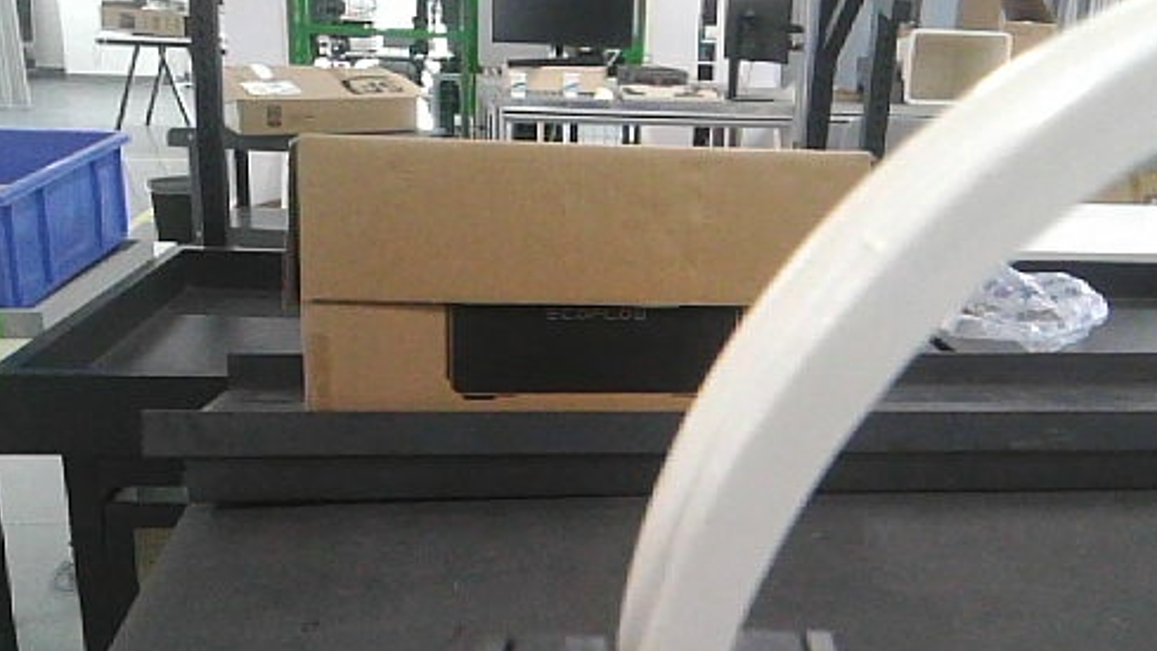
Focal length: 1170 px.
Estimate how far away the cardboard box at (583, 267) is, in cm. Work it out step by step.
True size ≈ 21.0 cm
Edges: (583, 147), (583, 408)
Apparent size = 408 - 147 = 261 px
Distance = focal length · true size / apparent size = 1170 · 21.0 / 261 = 94.1 cm
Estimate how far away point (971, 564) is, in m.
0.894
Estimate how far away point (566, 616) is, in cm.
79.4
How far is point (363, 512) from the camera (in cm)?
93.2
